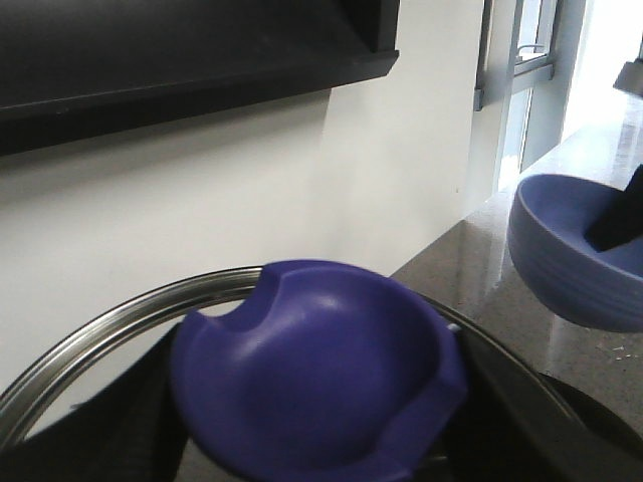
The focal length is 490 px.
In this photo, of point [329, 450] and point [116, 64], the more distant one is point [116, 64].
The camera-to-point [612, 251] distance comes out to 0.421 m.
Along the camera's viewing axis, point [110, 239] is 0.346 m out.
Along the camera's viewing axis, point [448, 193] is 0.813 m out.
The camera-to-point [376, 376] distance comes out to 0.108 m.
